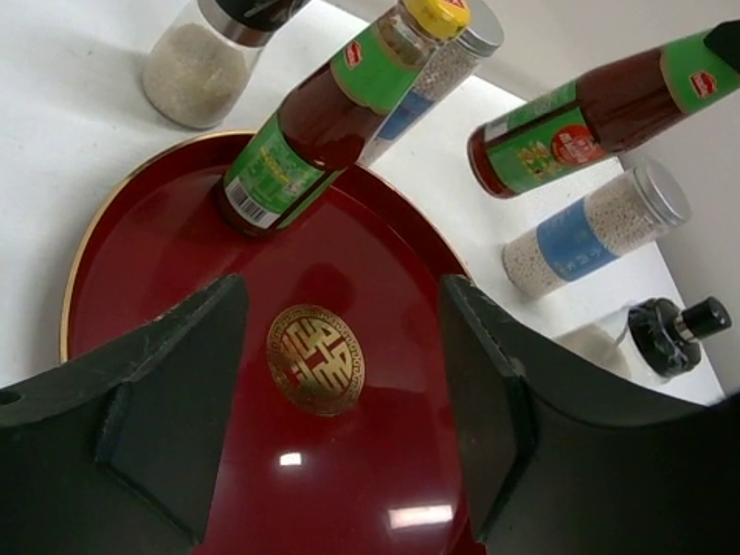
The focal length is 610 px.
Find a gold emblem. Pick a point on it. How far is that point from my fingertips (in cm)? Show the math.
Where the fingertips would meet: at (340, 288), depth ≈ 14.9 cm
Gold emblem: at (314, 351), depth ≈ 37.1 cm
Forward = object depth - fingertip depth = 37.1 - 14.9 = 22.2 cm
Right of the fingertips ≈ -2.3 cm
Down from the fingertips ≈ 6.3 cm
Straight-line distance = √(forward² + right² + down²) = √(22.2² + (-2.3)² + 6.3²) = 23.2 cm
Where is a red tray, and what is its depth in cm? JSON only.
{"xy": [337, 484], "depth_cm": 33.4}
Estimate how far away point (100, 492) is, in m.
0.07
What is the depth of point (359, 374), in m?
0.38
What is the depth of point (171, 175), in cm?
36.5
